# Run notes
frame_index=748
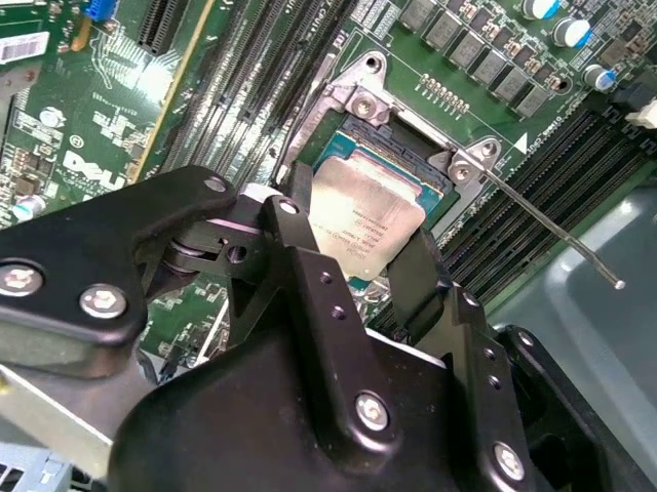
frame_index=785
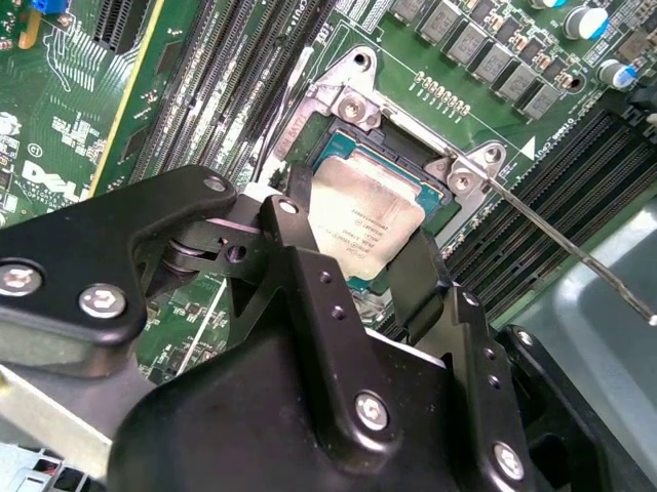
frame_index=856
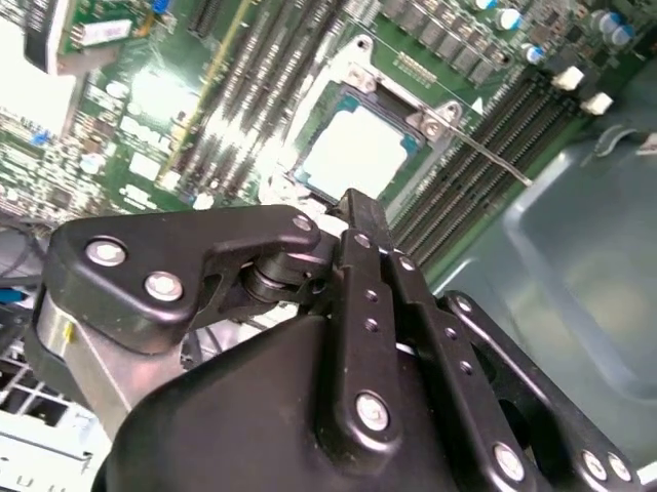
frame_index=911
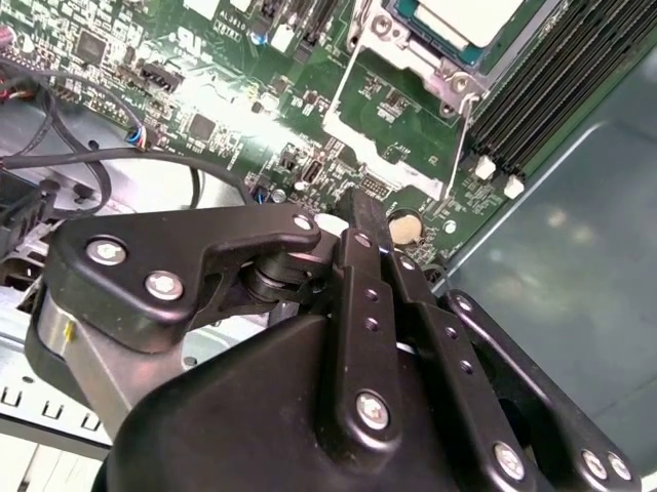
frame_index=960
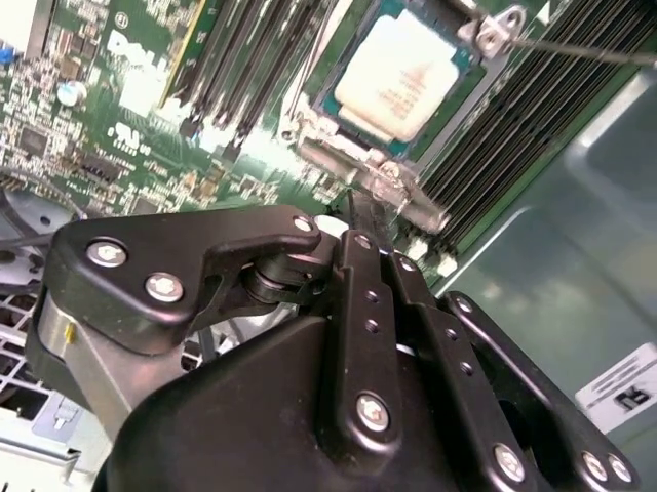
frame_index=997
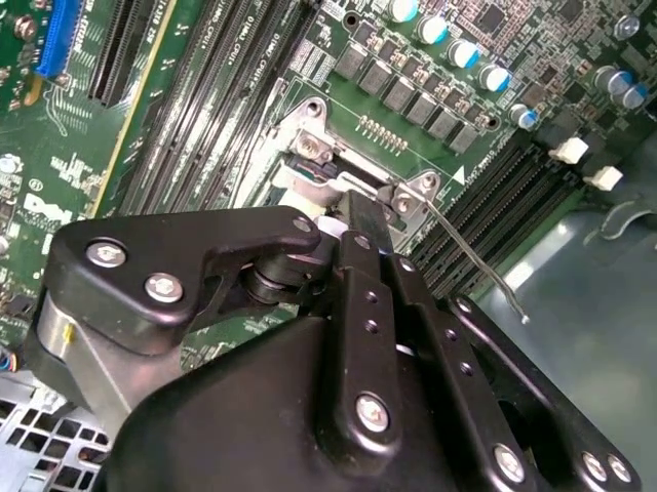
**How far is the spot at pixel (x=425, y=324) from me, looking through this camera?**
3.7 inches.

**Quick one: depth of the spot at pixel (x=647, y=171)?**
6.2 inches.

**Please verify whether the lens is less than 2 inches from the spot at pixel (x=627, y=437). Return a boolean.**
False

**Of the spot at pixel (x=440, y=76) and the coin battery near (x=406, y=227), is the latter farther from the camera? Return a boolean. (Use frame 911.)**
True

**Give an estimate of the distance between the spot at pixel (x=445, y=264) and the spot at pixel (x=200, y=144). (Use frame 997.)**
4.7 inches.

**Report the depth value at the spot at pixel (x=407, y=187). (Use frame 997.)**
6.5 inches.

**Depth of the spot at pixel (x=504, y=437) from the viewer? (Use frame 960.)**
2.8 inches.

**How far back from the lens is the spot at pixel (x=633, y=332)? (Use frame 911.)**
5.6 inches.

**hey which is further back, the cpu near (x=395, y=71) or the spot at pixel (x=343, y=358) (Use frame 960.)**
The cpu near (x=395, y=71).

